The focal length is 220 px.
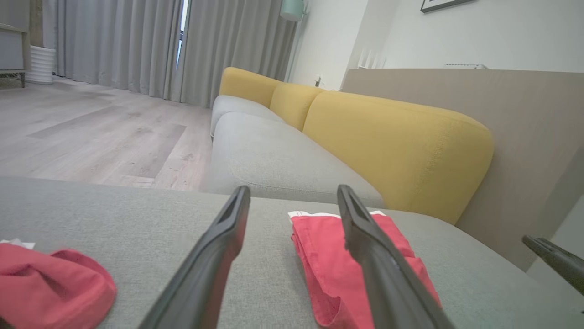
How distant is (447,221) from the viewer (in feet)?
2.723

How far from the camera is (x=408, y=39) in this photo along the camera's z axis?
1.608 metres

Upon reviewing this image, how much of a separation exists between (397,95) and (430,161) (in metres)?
0.740

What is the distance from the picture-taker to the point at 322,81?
2216mm

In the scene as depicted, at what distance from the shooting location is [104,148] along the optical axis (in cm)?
124.0

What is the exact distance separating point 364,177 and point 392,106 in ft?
1.056

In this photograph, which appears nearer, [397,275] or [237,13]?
[397,275]

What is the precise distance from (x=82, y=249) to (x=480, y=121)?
118.8 centimetres

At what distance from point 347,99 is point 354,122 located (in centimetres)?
21.4

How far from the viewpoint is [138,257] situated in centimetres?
22.7

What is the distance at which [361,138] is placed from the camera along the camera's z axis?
1.025 meters

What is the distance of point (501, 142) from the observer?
0.787 meters

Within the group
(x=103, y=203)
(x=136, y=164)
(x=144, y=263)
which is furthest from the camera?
(x=136, y=164)

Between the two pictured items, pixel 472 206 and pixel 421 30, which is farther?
pixel 421 30

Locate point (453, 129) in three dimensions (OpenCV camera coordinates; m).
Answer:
(0.508, -0.144, 0.694)

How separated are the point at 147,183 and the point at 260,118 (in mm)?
750

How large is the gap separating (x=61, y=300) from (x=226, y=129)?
39.28 inches

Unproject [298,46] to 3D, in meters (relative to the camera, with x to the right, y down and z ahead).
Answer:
(0.085, -1.775, 3.061)

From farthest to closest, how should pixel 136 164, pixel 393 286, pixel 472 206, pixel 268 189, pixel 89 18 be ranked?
pixel 89 18 → pixel 136 164 → pixel 472 206 → pixel 268 189 → pixel 393 286

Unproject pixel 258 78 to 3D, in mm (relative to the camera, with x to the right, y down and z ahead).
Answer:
(-397, -1125, 2607)

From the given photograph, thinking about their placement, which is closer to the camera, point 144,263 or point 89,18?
point 144,263

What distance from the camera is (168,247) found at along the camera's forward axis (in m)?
0.248

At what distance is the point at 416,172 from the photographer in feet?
2.437
